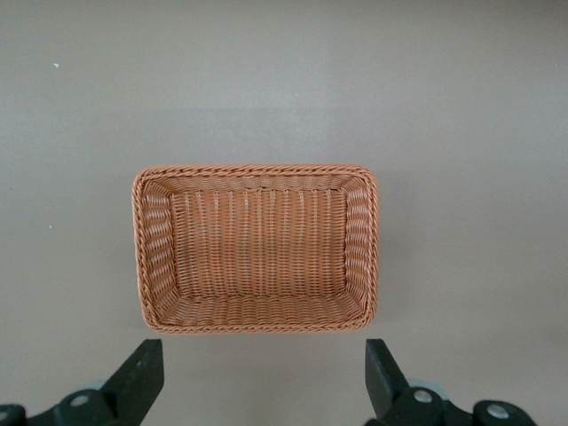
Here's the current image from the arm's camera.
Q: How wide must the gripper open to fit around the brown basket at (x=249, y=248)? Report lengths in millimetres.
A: About 238 millimeters.
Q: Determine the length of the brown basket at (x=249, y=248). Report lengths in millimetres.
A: About 337 millimeters.
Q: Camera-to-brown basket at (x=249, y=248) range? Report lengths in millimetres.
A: About 544 millimeters.
